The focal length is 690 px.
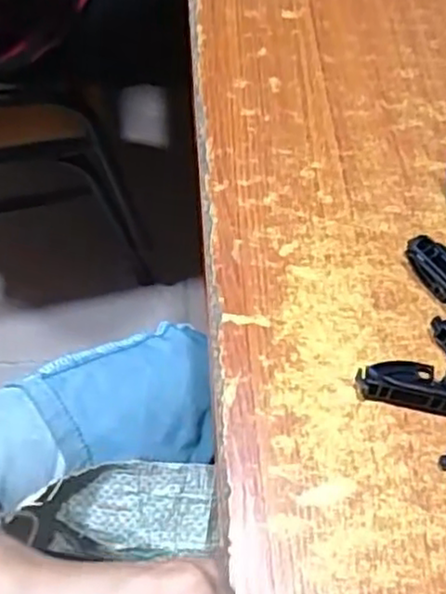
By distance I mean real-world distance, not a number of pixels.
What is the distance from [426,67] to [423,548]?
13.18 inches

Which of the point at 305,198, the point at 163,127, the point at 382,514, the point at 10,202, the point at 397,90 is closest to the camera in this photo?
the point at 382,514

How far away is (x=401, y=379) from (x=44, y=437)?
0.258 meters

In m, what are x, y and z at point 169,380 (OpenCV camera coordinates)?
(-0.042, 0.066, 0.543)

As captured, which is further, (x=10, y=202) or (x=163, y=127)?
(x=163, y=127)

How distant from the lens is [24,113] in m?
0.751

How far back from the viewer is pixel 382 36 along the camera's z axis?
50.9 centimetres

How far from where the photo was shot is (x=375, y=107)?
470 mm

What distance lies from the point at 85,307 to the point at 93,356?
1.709 ft

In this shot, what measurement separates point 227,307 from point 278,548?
131mm

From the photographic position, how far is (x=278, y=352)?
1.216ft

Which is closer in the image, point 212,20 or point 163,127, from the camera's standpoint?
point 212,20

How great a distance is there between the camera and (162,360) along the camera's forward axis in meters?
0.558

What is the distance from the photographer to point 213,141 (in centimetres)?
44.6

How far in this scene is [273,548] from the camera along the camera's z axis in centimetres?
31.6

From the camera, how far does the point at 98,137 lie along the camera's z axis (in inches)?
30.82

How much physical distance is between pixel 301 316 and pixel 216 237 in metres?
0.071

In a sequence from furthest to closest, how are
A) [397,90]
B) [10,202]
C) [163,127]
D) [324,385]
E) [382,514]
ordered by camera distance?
[163,127] → [10,202] → [397,90] → [324,385] → [382,514]

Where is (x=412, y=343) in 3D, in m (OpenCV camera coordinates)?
(0.104, 0.026, 0.378)

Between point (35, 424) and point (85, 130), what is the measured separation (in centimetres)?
39.7

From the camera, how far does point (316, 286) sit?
1.291 feet

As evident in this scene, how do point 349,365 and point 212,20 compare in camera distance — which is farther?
point 212,20

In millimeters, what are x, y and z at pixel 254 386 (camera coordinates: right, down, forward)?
(16, 47, 359)
